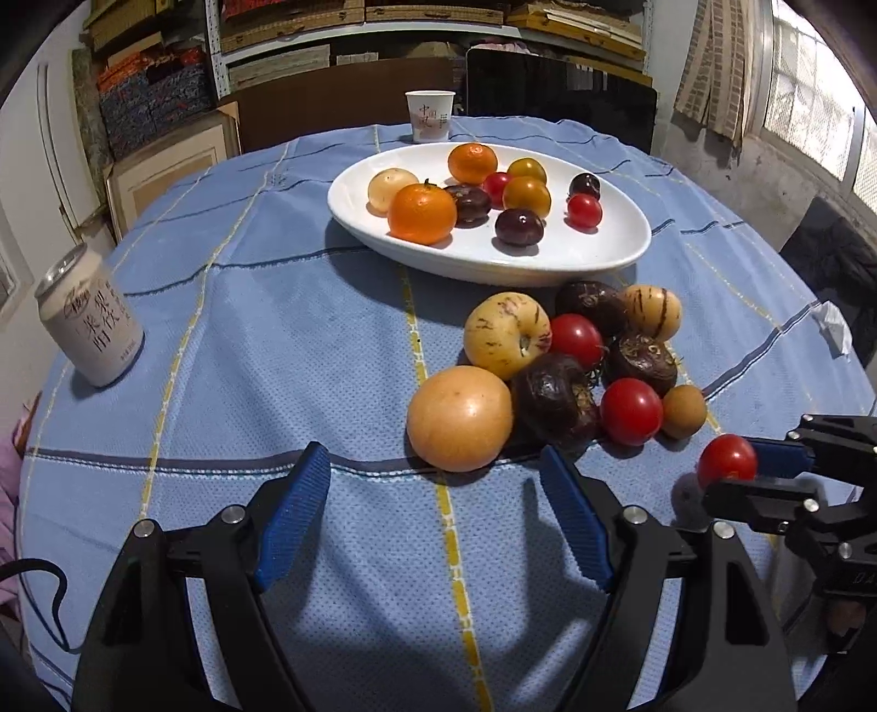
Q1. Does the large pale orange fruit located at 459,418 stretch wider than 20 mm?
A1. yes

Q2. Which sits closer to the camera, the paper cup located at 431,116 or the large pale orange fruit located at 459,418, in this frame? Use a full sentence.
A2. Of the paper cup located at 431,116 and the large pale orange fruit located at 459,418, nearest the camera position is the large pale orange fruit.

